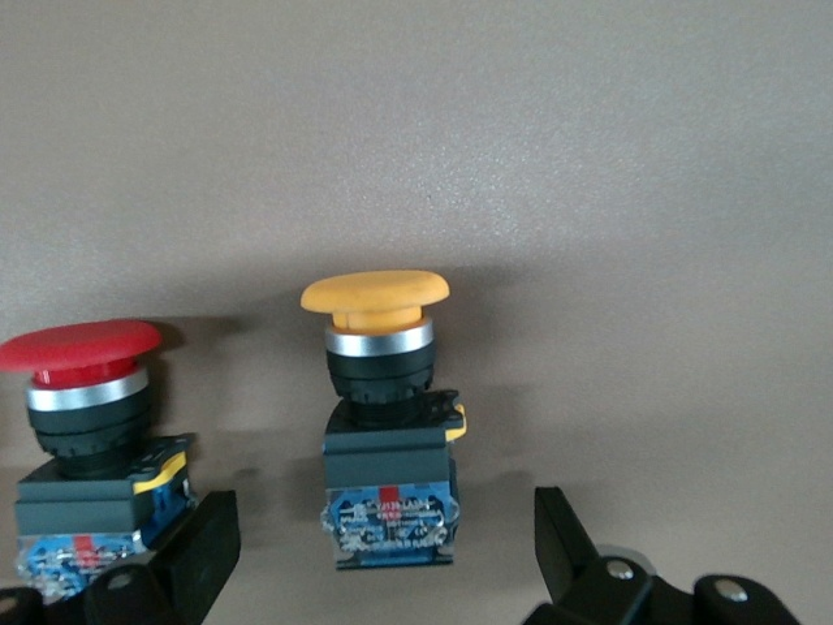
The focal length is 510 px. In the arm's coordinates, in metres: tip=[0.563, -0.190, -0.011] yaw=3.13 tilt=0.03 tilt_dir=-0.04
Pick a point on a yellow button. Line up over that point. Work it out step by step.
Yellow button: at (378, 302)
Spot straight below the gripper: (386, 497)
Error right in the picture ≈ 0.002 m
Error up in the picture ≈ 0.066 m
Picture right, in the arm's axes = (cos(yaw), sin(yaw)) = (cos(3.13), sin(3.13)) = (-1.000, 0.012)
Picture up, in the arm's axes = (-sin(yaw), cos(yaw)) = (-0.012, -1.000)
Move = error right × picture right + error up × picture up = 0.002 × (-1.000, 0.012) + 0.066 × (-0.012, -1.000) = (-0.003, -0.066) m
New position = tip + move = (0.563, -0.190) + (-0.003, -0.066) = (0.560, -0.256) m
Length of the move = √((-0.003)² + (-0.066)²) = 0.066 m
Lined up before moving (within 0.02 m)? 0.066 ≥ 0.02, so no
